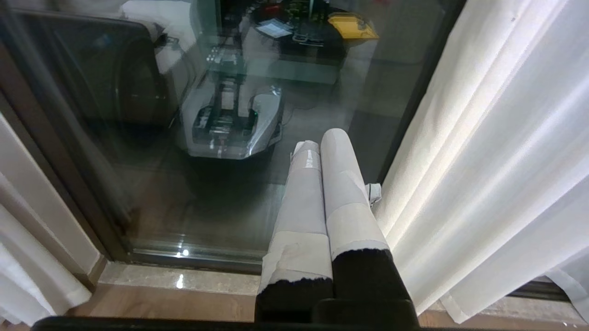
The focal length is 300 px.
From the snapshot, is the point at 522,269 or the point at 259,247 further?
the point at 259,247

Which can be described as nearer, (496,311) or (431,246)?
(431,246)

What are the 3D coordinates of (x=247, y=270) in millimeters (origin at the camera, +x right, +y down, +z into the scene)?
(-178, 379, 1095)

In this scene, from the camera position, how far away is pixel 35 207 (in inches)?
31.39

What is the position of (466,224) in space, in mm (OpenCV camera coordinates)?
(375, 126, 647)

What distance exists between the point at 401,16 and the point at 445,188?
333 mm

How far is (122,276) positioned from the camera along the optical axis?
1064 millimetres

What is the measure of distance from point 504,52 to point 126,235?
1164mm

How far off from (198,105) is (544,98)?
2.049 ft

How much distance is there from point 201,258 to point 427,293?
764mm

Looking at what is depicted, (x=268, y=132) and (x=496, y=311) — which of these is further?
(x=496, y=311)

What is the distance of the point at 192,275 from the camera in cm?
108.6

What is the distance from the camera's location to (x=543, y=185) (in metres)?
0.50

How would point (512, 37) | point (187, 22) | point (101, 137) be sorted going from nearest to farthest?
point (512, 37) → point (187, 22) → point (101, 137)

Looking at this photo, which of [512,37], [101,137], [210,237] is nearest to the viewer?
[512,37]

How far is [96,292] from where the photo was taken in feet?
3.35

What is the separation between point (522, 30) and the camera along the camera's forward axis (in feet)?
1.19

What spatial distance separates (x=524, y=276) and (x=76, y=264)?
1.31m

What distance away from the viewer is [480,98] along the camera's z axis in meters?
0.44

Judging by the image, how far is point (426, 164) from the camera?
535mm

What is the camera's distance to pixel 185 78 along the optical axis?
61.8cm

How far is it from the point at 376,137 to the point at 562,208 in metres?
0.40

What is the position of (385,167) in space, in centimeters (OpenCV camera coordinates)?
(22.4, 0.0, 73.9)
